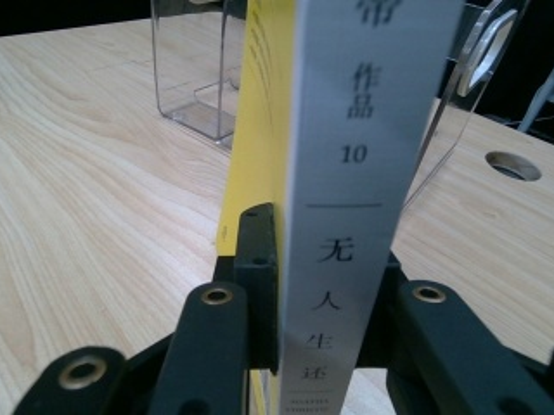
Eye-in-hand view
Find the depth of the point at (390, 106). Give it in m. Reply in plain English.
It's 0.047 m away.

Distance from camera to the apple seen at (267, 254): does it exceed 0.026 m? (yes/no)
I can't spot any apple.

